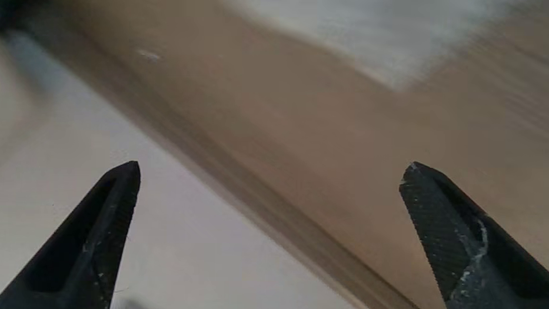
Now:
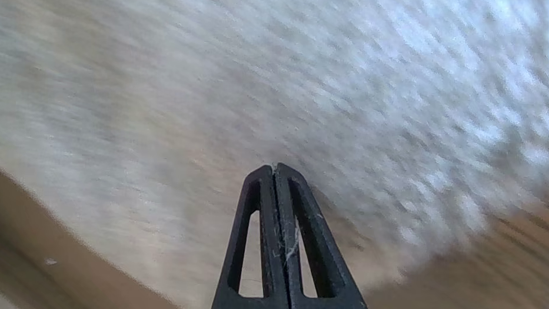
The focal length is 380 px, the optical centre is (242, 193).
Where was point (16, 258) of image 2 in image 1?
[115, 64]
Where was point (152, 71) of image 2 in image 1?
out of view
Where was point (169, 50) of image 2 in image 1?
out of view
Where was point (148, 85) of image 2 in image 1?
out of view
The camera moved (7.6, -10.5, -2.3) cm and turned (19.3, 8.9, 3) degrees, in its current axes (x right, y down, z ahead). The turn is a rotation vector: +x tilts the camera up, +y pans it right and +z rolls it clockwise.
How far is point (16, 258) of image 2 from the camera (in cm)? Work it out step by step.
Match in image 1: (115, 64)
Lens distortion: small
Corrected for the turn = (115, 64) rotated by (-19.3, -8.9, -3) degrees = (50, 201)
Parallax in y = 201 − 258 = -57 px
Pixels from centre = 201 − 193 = 8 px
Depth = (focal length × move down − pixels from centre × move ahead) / parallax = (380 × (-10.5) − 8 × (-2.3)) / (-57) = (-3990 − (-18.4)) / (-57) = -3971.6 / (-57) = 69.7 cm
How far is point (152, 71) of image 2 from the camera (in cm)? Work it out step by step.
Match in image 1: out of view, so can't triangulate
Depth ≈ 14.8 cm
